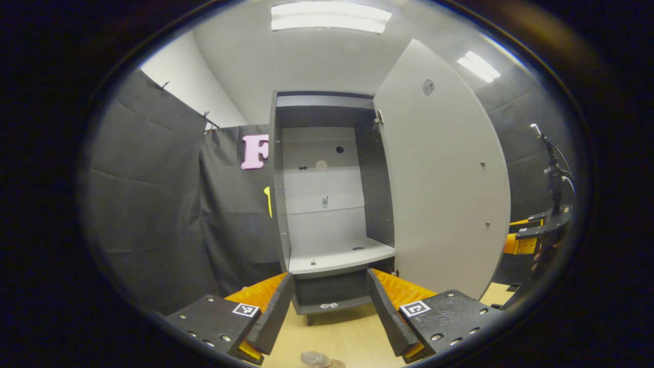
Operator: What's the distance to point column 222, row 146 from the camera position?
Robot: Seen from the camera, point column 222, row 146 lies at a depth of 105.0 centimeters.
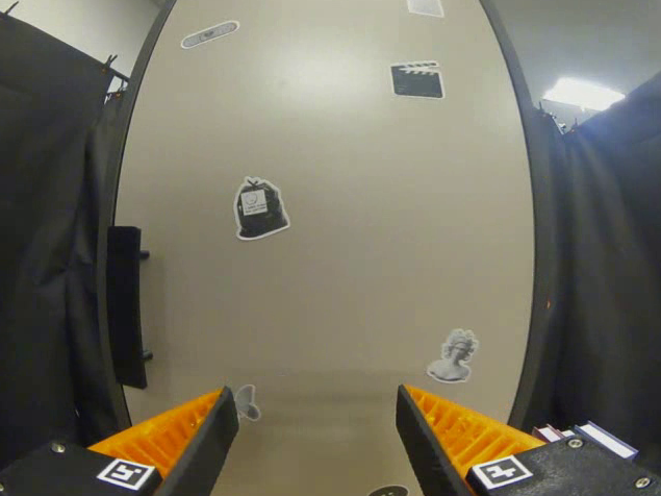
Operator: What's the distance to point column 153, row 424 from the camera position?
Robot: Seen from the camera, point column 153, row 424 lies at a depth of 9.9 centimeters.
